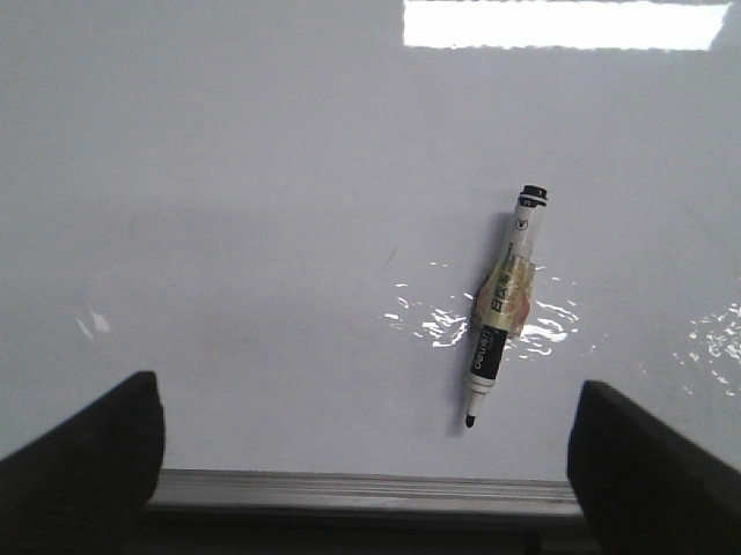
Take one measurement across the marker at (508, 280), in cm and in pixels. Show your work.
Real span ~ 11.2 cm
Edges: (470, 382), (543, 188)
Span in the image = sqrt((543 - 470)**2 + (382 - 188)**2) = 207 px
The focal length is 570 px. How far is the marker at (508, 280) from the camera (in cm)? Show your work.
Depth = focal length * real span / span in the image = 570 * 11.2 / 207 = 30.8 cm
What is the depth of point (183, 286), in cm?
32.6
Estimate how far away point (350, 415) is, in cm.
32.7
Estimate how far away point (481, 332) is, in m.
0.314
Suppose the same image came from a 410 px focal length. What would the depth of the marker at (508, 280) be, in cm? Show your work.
Depth = focal length * real span / span in the image = 410 * 11.2 / 207 = 22.2 cm
